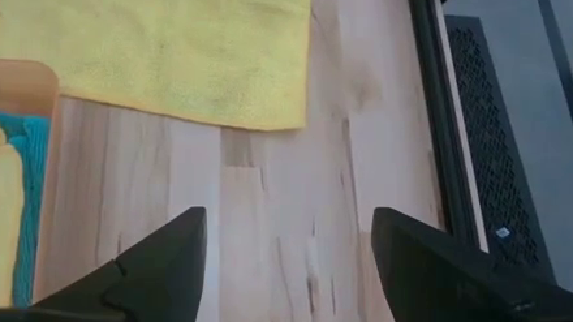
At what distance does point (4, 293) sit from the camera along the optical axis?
263 millimetres

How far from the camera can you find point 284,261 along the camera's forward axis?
0.37 meters

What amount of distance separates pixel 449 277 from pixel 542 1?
234.6 cm

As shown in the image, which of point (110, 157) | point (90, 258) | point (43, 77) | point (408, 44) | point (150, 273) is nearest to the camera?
point (150, 273)

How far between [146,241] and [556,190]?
1.91 m

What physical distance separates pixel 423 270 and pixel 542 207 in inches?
70.70

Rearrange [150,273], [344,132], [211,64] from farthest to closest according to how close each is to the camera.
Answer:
[344,132] → [211,64] → [150,273]

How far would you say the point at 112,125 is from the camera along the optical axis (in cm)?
35.4

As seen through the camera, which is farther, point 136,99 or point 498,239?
point 498,239

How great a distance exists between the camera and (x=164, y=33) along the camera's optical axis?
39.1 cm

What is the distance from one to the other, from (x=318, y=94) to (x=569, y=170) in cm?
168.4

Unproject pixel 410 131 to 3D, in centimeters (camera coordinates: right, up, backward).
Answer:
(12.9, 3.2, -45.6)

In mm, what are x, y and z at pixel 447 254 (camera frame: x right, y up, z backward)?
(29, -17, -80)

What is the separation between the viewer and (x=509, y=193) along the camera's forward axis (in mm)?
828

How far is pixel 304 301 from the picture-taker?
1.202 feet

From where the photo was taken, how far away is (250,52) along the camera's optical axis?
41.3cm

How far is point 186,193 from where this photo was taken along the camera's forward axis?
359mm

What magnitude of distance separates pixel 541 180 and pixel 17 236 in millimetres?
1795

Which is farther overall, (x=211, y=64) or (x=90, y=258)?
(x=211, y=64)

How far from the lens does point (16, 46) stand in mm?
345

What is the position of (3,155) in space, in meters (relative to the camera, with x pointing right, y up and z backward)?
(-0.203, 0.004, -0.284)

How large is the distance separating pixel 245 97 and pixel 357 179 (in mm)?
134

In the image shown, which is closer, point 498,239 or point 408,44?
point 408,44
